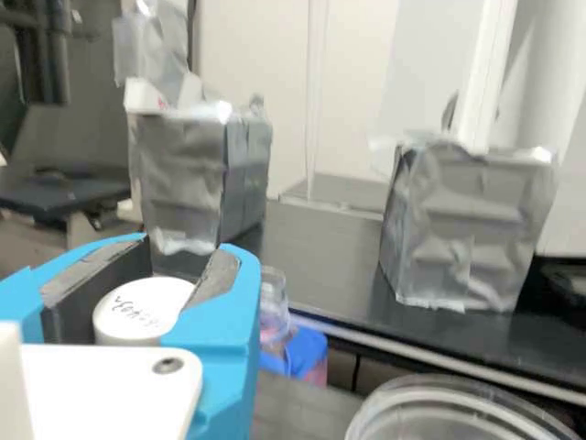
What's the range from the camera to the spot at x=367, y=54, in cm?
Approx. 109.1 centimeters
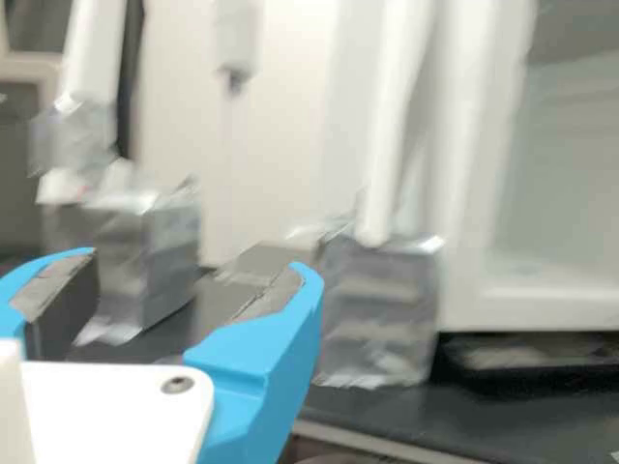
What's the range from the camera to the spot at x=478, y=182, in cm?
Approx. 33.4 centimeters
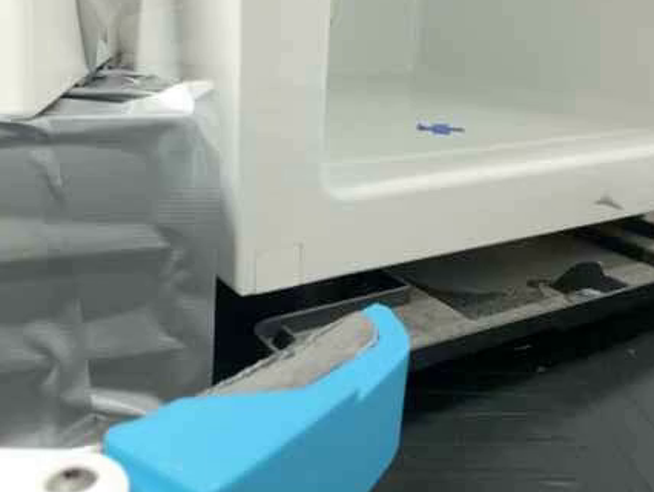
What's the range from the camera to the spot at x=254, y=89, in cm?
Approx. 21.3 centimeters
